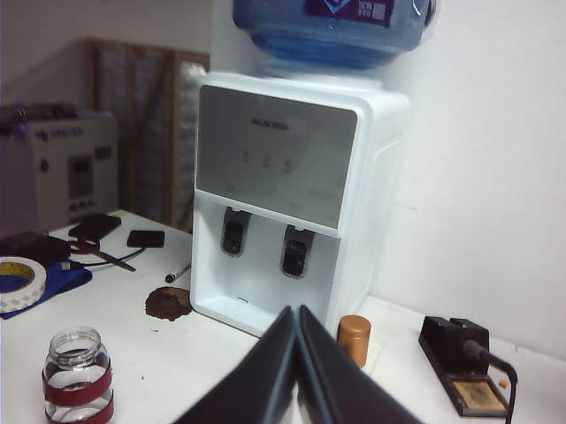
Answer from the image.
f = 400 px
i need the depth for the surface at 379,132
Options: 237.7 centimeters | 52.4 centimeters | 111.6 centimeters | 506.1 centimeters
52.4 centimeters

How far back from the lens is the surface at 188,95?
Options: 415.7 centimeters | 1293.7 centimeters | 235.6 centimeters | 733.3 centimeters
235.6 centimeters

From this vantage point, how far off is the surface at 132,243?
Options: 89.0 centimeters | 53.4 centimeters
89.0 centimeters

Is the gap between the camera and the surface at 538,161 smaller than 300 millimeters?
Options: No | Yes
No

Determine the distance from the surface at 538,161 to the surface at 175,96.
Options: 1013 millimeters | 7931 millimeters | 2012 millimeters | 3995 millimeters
2012 millimeters

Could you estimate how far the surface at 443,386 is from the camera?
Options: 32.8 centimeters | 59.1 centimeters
59.1 centimeters

